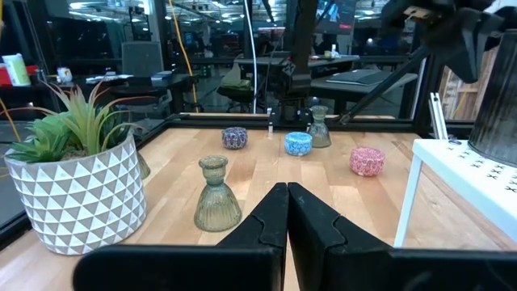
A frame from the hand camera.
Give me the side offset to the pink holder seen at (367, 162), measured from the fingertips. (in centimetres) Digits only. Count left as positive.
-18.8

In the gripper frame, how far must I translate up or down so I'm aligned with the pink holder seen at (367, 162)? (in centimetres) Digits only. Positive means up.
-13.6

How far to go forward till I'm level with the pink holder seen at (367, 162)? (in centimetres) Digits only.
35.8

